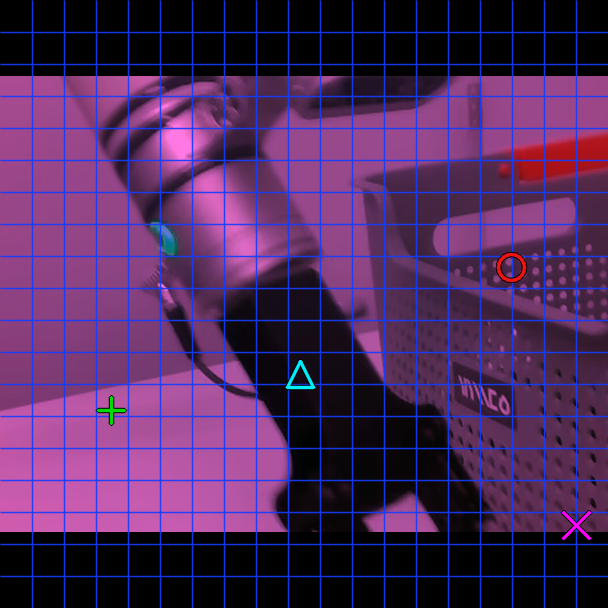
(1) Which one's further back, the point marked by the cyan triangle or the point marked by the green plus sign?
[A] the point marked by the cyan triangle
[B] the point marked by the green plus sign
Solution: [B]
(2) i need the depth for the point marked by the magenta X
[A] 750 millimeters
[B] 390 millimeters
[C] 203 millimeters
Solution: [B]
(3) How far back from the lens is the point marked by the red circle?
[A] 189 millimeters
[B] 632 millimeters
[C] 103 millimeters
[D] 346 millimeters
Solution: [B]
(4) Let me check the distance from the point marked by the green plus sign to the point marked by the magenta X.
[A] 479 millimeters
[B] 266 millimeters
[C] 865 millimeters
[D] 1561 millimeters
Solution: [A]
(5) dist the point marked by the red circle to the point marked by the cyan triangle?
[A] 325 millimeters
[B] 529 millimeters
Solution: [A]
